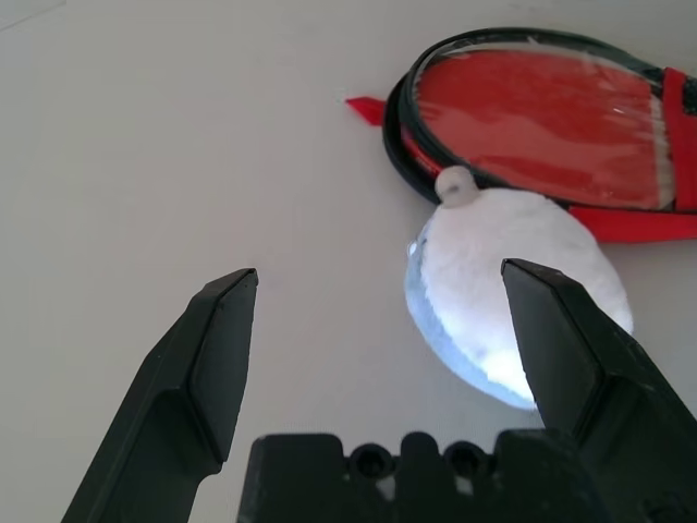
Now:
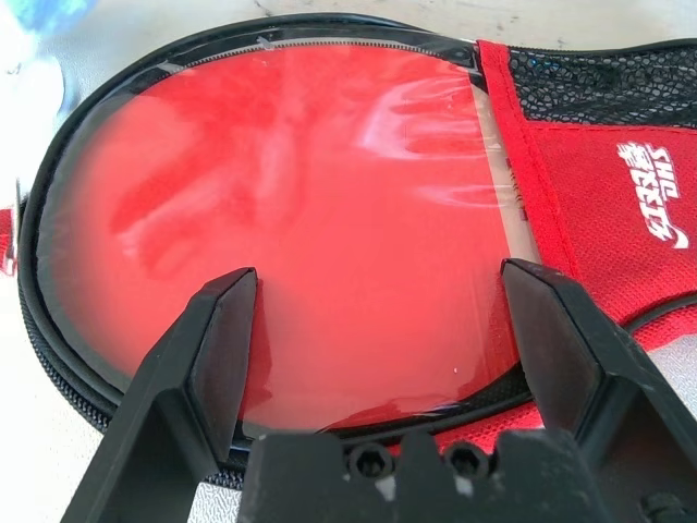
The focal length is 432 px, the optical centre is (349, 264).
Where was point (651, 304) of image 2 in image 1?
out of view
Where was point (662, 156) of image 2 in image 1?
out of view
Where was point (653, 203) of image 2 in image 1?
out of view
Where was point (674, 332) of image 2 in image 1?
out of view
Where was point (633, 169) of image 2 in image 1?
out of view
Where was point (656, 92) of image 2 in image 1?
out of view
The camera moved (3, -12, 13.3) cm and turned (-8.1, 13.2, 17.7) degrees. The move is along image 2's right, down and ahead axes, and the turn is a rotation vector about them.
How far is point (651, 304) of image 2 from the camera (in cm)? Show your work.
In image 1: out of view, so can't triangulate
Estimated depth ≈ 12.1 cm
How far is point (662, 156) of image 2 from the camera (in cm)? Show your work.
In image 1: out of view, so can't triangulate
Estimated depth ≈ 14.3 cm
